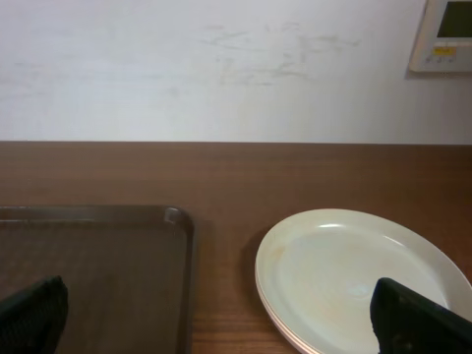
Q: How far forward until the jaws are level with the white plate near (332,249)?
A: 8.5 in.
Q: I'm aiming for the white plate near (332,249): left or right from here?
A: Right.
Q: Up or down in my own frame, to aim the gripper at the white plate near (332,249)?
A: Down.
